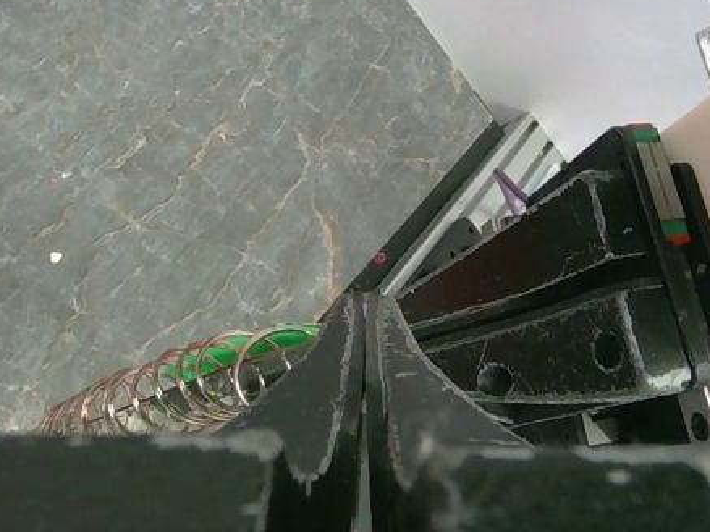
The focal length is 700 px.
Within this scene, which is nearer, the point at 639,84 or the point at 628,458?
the point at 628,458

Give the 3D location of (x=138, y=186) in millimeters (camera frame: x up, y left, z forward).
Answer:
(54, 145, 471)

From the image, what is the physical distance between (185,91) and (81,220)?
13.4cm

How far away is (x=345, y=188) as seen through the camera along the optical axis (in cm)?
58.5

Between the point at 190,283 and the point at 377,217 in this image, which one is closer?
the point at 190,283

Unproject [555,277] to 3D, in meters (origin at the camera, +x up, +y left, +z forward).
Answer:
(-0.003, -0.046, 0.159)

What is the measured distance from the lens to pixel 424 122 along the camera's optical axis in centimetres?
67.4

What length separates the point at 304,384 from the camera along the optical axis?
0.10 metres

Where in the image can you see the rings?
[149, 393]

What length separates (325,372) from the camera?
101mm

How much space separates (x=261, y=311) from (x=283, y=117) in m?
0.17

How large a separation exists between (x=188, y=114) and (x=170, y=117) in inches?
0.59

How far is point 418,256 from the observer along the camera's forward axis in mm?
611

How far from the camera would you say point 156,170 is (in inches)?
18.97

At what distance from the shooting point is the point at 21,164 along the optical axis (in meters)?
0.43

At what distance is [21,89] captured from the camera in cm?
44.1

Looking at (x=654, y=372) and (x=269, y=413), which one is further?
(x=654, y=372)

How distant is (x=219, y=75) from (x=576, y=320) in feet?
1.46
